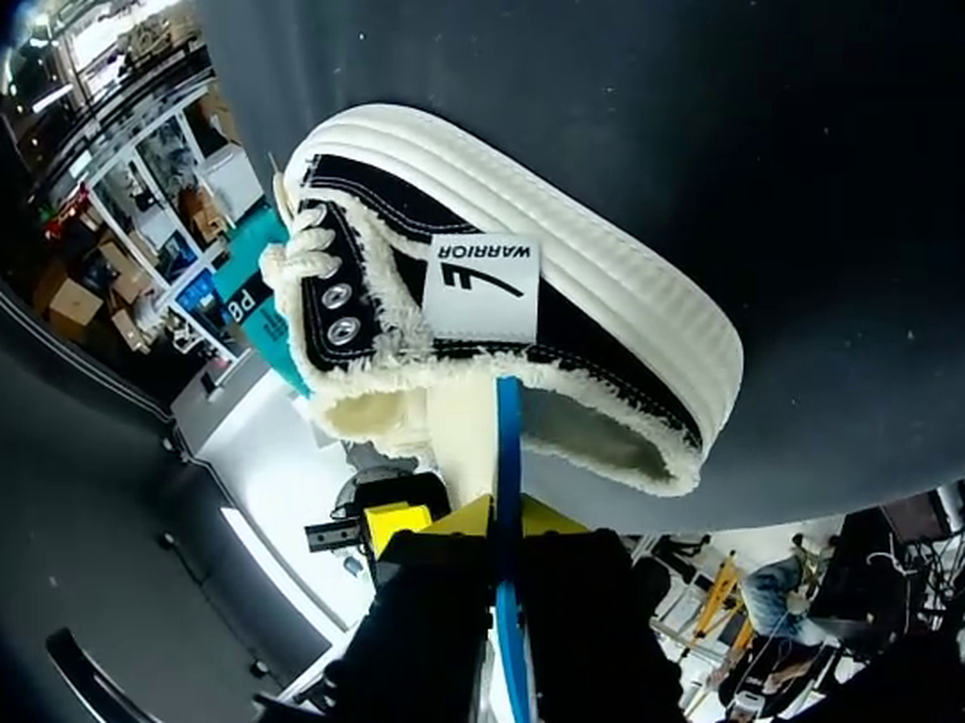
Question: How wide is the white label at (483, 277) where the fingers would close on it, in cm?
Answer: around 3.2 cm

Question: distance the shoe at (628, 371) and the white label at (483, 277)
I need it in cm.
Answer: around 4.8 cm

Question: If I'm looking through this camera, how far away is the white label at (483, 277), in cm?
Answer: around 10.3 cm

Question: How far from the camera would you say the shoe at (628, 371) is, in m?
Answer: around 0.096 m

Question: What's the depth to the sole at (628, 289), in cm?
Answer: around 9.6 cm

